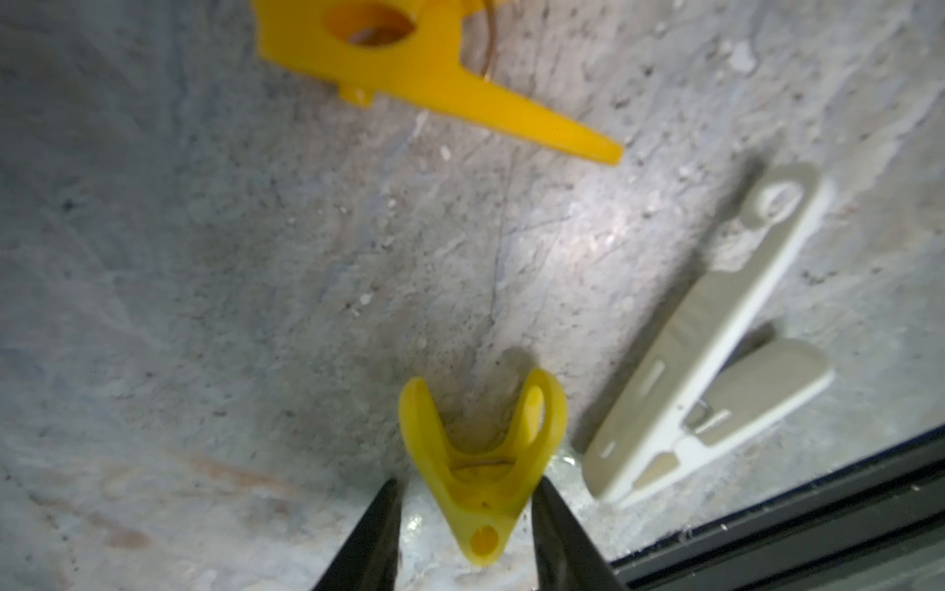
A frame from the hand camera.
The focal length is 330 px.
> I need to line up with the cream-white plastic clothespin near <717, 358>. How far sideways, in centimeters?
5.1 cm to the right
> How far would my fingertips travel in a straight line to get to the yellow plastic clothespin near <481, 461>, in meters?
approx. 0.014 m
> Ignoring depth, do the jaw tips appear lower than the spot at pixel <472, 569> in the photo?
no
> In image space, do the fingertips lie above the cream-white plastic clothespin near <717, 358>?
no
